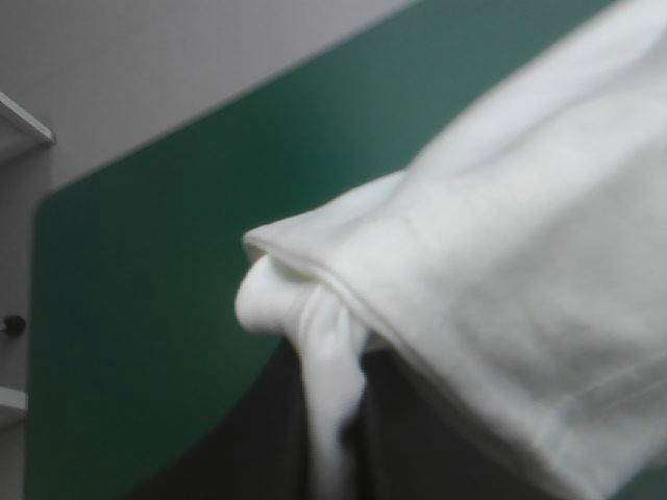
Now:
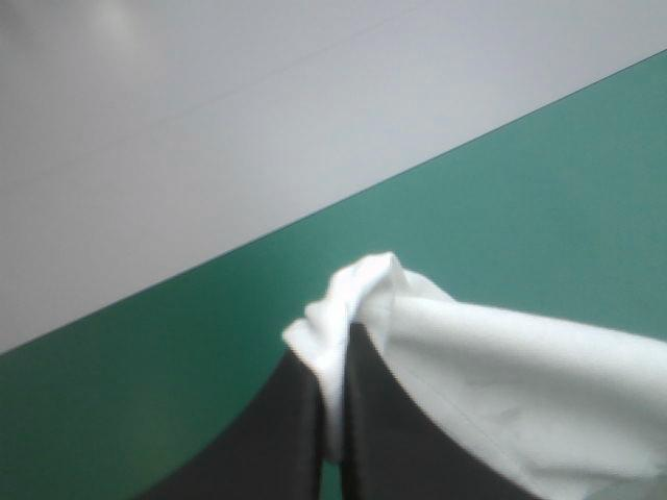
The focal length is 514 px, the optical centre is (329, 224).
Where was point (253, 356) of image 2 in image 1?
[285, 175]
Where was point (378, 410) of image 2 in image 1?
on the gripper
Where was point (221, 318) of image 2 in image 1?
[255, 142]
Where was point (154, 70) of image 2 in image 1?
out of view
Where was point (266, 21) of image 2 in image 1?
out of view
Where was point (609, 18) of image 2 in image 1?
out of view
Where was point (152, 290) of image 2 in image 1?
[191, 117]
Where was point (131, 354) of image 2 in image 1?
[172, 175]
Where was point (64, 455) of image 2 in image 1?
[114, 259]
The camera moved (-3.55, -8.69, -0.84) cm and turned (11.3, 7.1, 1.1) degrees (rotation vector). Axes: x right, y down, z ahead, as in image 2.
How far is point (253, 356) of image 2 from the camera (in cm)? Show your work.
Same point in image 1: (285, 175)
Lens distortion: small
Corrected for the turn = (285, 175) rotated by (-11.3, -7.1, -1.1) degrees = (220, 278)
Parallax in y = 278 - 356 = -78 px
Pixels from centre = 278 - 224 = 54 px
Depth = (focal length * move down - pixels from centre * move ahead) / parallax = (514 * (-8.69) - 54 * (-0.84)) / (-78) = (-4466.66 - (-45.36)) / (-78) = -4421.3 / (-78) = 56.7 cm
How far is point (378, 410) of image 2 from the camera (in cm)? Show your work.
Same point in image 1: it moves with the camera, so can't triangulate
Depth by eye ~ 8.0 cm
